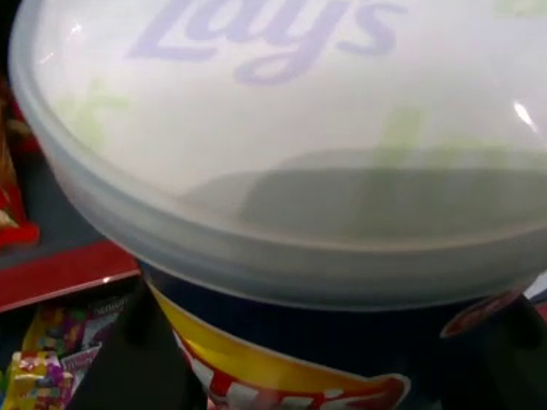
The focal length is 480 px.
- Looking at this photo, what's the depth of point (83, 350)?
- 80.6 centimetres.
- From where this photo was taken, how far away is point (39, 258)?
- 43.2 centimetres.
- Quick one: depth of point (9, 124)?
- 54.4 centimetres.
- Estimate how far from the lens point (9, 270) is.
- 43.2 centimetres.
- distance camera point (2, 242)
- 44.4 centimetres.
